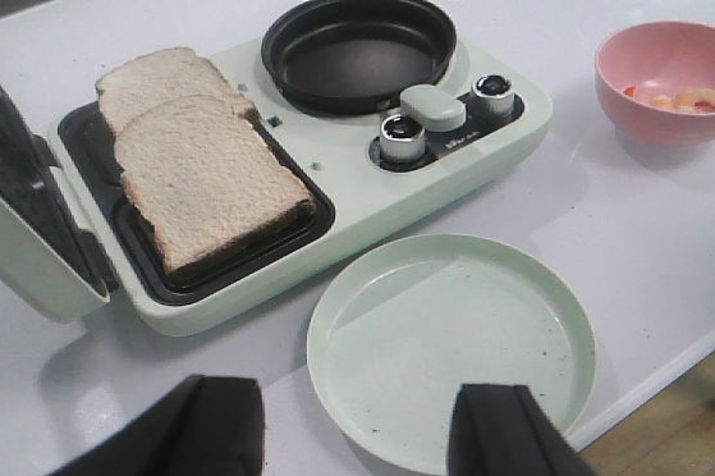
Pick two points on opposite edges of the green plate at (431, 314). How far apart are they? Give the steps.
Actual size ≈ 18.5 cm
Opposite edges: (317, 395), (577, 301)
Size in the image = √((577 - 317)² + (395 - 301)²) = 276 px
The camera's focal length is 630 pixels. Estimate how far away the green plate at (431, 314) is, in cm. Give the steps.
Depth = focal length × actual size / size in the image = 630 × 18.5 / 276 = 42.2 cm
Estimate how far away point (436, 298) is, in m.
0.450
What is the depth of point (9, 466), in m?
0.399
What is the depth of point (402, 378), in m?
0.411
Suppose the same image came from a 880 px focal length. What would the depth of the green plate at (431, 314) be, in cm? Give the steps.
Depth = focal length × actual size / size in the image = 880 × 18.5 / 276 = 59.0 cm
